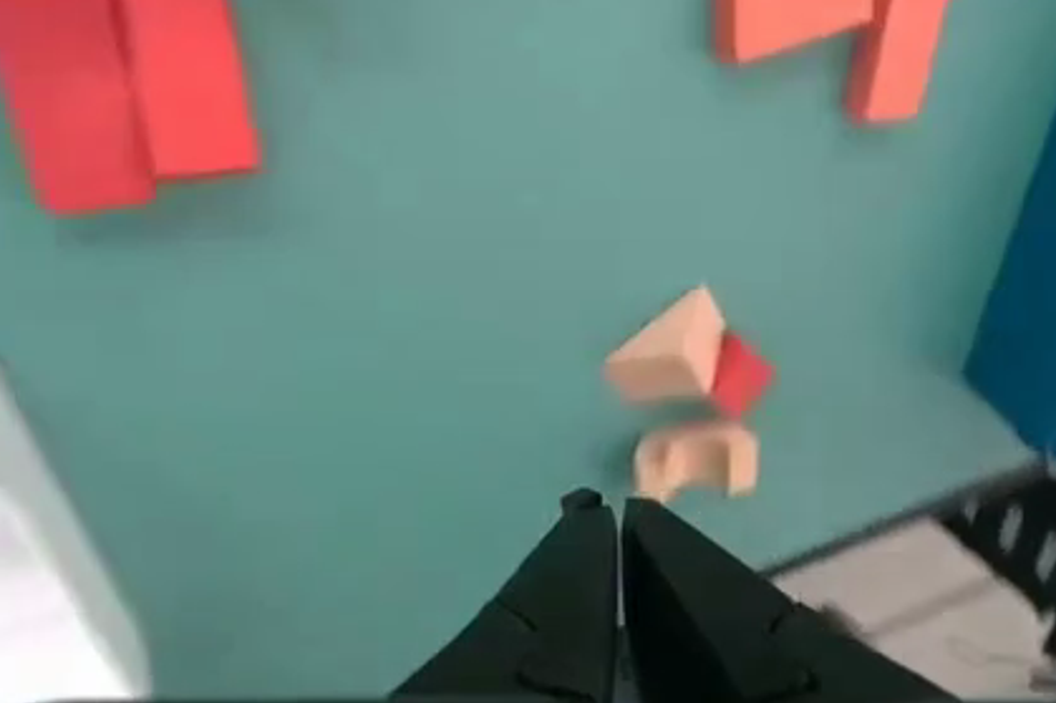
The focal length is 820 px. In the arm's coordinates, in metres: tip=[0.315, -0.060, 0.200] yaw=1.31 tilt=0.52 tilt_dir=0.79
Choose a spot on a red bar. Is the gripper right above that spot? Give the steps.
Red bar: pixel (49, 26)
Spot straight below the gripper: (300, 133)
Error right in the image ≈ -0.059 m
Error up in the image ≈ 0.039 m
Image right, in the arm's axes = (cos(yaw), sin(yaw)) = (cos(1.31), sin(1.31)) = (0.258, 0.966)
Image up, in the arm's axes = (-sin(yaw), cos(yaw)) = (-0.966, 0.258)
Move = error right * image right + error up * image up = -0.059 * (0.258, 0.966) + 0.039 * (-0.966, 0.258) = (-0.053, -0.047) m
Target = tip + move = (0.315, -0.060) + (-0.053, -0.047) = (0.262, -0.107) m
Distance to move = sqrt((-0.053)^2 + (-0.047)^2) = 0.071 m
Lined up (within 0.02 m)? 0.071 >= 0.02, so no
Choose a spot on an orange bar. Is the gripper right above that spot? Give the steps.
Orange bar: pixel (895, 54)
Spot straight below the gripper: (300, 133)
Error right in the image ≈ 0.226 m
Error up in the image ≈ 0.006 m
Image right, in the arm's axes = (cos(yaw), sin(yaw)) = (cos(1.31), sin(1.31)) = (0.258, 0.966)
Image up, in the arm's axes = (-sin(yaw), cos(yaw)) = (-0.966, 0.258)
Move = error right * image right + error up * image up = 0.226 * (0.258, 0.966) + 0.006 * (-0.966, 0.258) = (0.053, 0.220) m
Target = tip + move = (0.315, -0.060) + (0.053, 0.220) = (0.368, 0.160) m
Distance to move = sqrt(0.053^2 + 0.220^2) = 0.226 m
Lined up (within 0.02 m)? 0.226 >= 0.02, so no
